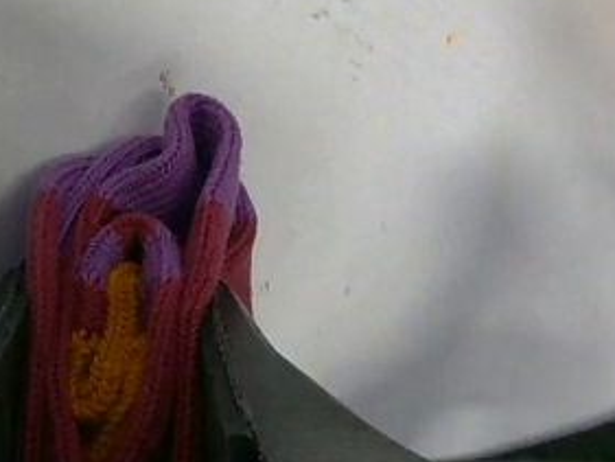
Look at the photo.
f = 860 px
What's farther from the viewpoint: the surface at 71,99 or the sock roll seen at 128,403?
surface at 71,99
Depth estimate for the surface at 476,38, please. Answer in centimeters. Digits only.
25.8
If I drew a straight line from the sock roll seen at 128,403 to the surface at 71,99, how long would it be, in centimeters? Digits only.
5.7
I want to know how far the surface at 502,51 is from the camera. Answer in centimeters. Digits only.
27.2
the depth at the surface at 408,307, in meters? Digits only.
0.273
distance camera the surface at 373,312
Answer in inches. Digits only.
10.1
